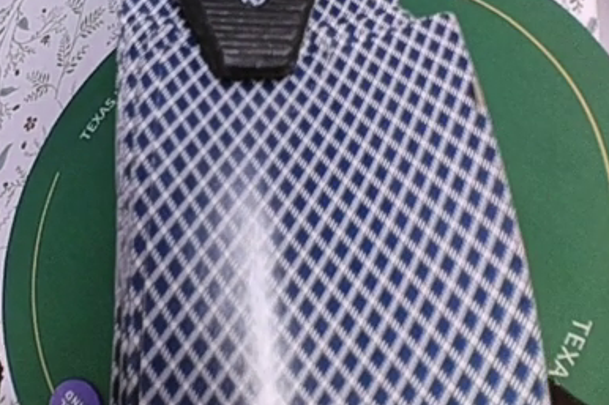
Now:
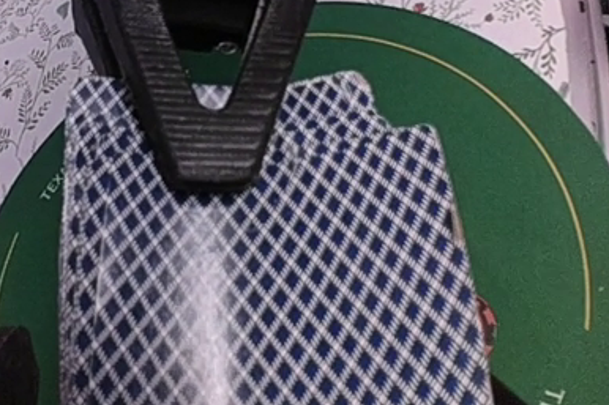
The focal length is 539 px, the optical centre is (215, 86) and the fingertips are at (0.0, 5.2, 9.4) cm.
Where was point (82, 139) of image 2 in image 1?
[135, 35]
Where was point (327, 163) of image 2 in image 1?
[357, 50]
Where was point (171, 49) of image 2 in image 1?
out of view
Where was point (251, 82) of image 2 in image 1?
out of view
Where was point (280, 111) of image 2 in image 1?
[313, 10]
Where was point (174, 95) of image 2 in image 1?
out of view
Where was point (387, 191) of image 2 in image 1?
[413, 70]
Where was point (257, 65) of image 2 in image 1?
out of view
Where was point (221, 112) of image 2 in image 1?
[260, 7]
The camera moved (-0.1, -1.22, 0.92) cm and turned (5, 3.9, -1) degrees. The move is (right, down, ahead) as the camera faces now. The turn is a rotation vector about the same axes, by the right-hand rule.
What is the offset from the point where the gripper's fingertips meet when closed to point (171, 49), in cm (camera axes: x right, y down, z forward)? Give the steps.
Same point in image 1: out of view, so can't triangulate
Depth by eye ≈ 10.3 cm
Right of the camera = (x - centre x) × depth / focal length = (171 - 215) × 10.3 / 539 = -0.8 cm
Down from the camera = (y - centre y) × depth / focal length = (49 - 86) × 10.3 / 539 = -0.7 cm
From the fingertips = (right, down, depth) - fingertips = (-0.8, -0.7, 10.3) - (0.0, 5.2, 9.4) = (-0.8, -5.9, 0.9) cm
Between the fingers? no
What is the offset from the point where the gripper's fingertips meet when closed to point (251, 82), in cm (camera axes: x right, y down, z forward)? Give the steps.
Same point in image 1: out of view, so can't triangulate
Depth by eye ≈ 10.3 cm
Right of the camera = (x - centre x) × depth / focal length = (251 - 215) × 10.3 / 539 = 0.7 cm
Down from the camera = (y - centre y) × depth / focal length = (82 - 86) × 10.3 / 539 = -0.1 cm
From the fingertips = (right, down, depth) - fingertips = (0.7, -0.1, 10.3) - (0.0, 5.2, 9.4) = (0.7, -5.3, 0.9) cm
Between the fingers? no
